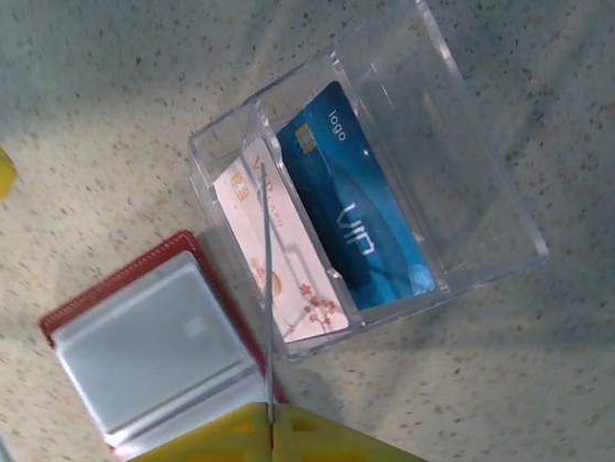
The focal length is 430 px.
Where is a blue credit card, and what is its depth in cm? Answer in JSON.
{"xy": [366, 234], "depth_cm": 16.8}
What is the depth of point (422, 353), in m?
0.21
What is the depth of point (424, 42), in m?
0.20
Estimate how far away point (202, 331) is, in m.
0.22
